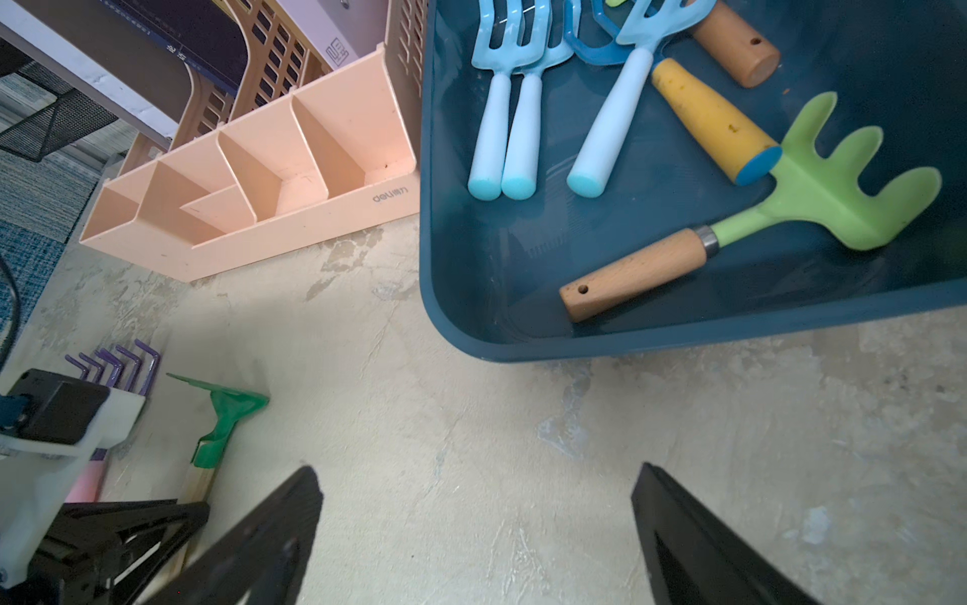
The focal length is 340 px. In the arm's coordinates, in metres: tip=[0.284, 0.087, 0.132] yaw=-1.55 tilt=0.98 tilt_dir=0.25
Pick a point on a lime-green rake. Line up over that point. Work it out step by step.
Lime-green rake: pixel (837, 193)
Spot straight below the gripper: (546, 493)
Error right in the picture ≈ 0.168 m
Error up in the picture ≈ 0.130 m
Picture right, in the arm's axes = (cos(yaw), sin(yaw)) = (cos(-1.55), sin(-1.55)) = (0.021, -1.000)
Picture up, in the arm's axes = (-sin(yaw), cos(yaw)) = (1.000, 0.021)
Move = error right * picture right + error up * picture up = 0.168 * (0.021, -1.000) + 0.130 * (1.000, 0.021) = (0.134, -0.165) m
Target = tip + move = (0.284, 0.087) + (0.134, -0.165) = (0.418, -0.078) m
Distance to move = sqrt(0.134^2 + (-0.165)^2) = 0.213 m
Lined up already (within 0.02 m)? 0.213 >= 0.02, so no
